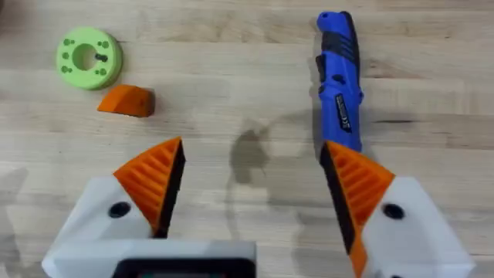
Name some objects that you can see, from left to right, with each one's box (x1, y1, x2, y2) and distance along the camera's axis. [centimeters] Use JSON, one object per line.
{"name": "green plastic ring", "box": [56, 27, 122, 90], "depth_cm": 39.7}
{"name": "orange plastic piece", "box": [97, 85, 154, 117], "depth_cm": 34.6}
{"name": "blue cordless screwdriver", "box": [316, 12, 364, 152], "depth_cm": 34.7}

